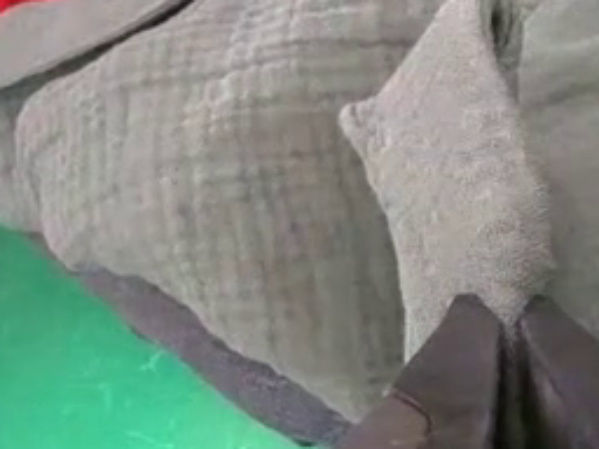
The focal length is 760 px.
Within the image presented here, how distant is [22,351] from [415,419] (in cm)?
31.3

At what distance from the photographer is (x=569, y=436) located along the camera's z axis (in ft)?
0.221

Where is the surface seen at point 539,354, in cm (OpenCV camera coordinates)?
(2.6, 1.4, 8.1)

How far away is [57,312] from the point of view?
35.3 cm

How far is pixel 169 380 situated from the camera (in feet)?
1.017

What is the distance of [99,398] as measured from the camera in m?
0.321

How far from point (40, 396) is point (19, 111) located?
0.127 m

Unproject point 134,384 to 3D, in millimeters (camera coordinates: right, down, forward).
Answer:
(-64, 64, 316)

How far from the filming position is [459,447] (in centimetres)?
6.3

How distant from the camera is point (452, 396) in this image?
0.072 metres

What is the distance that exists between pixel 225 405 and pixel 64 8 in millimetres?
155

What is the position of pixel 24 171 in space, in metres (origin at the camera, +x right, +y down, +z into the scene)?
(-0.087, -0.017, 0.259)

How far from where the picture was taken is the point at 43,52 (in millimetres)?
267

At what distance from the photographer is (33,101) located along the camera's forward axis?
9.89 inches

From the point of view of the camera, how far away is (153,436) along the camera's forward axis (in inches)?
11.87
